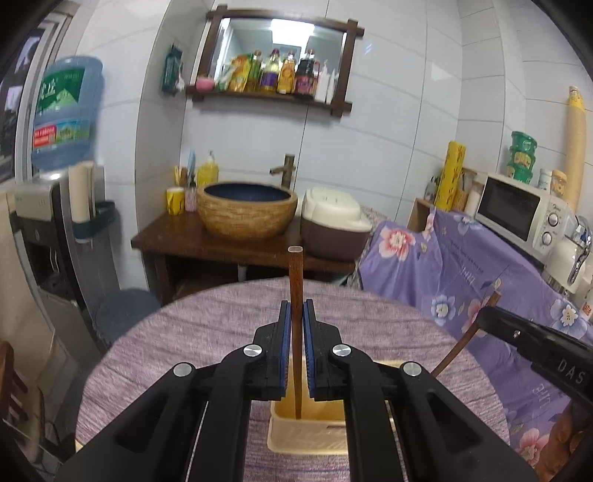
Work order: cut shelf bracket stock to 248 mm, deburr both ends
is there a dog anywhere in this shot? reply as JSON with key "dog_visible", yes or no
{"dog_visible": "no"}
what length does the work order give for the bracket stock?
The bracket stock is to be cut to 248 mm.
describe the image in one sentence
A black two-jaw gripper holds a thin brown stick upright by a cream plastic basket on a round table, in a white-tiled room with a basin, a microwave and a water dispenser.
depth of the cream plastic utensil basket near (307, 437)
17.0 cm
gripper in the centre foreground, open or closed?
closed on a thin stick
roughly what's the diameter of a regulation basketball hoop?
about 46 cm (18 inches)
